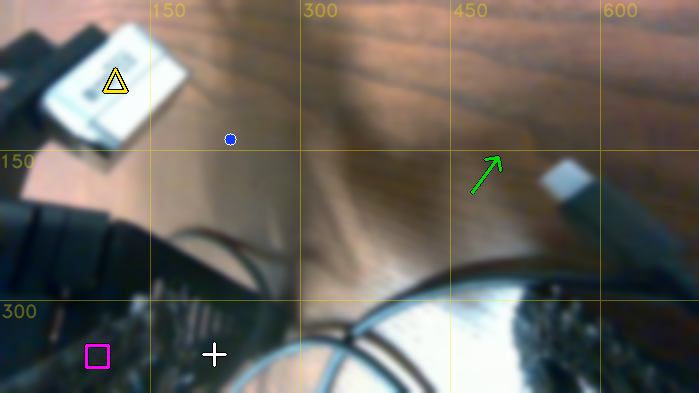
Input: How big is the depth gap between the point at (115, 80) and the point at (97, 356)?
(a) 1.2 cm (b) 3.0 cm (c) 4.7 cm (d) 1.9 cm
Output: (c)
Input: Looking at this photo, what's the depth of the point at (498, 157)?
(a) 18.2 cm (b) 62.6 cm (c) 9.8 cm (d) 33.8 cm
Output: (c)
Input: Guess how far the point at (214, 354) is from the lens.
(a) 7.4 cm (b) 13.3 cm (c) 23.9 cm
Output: (b)
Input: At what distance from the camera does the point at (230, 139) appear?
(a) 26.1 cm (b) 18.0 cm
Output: (b)
